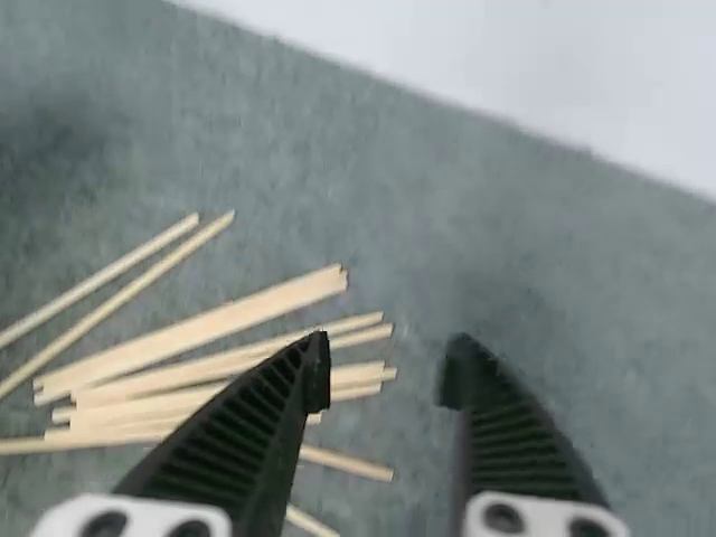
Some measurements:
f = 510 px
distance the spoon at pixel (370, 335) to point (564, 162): not found
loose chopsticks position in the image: (210, 367)
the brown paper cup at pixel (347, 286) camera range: no brown paper cup in this image
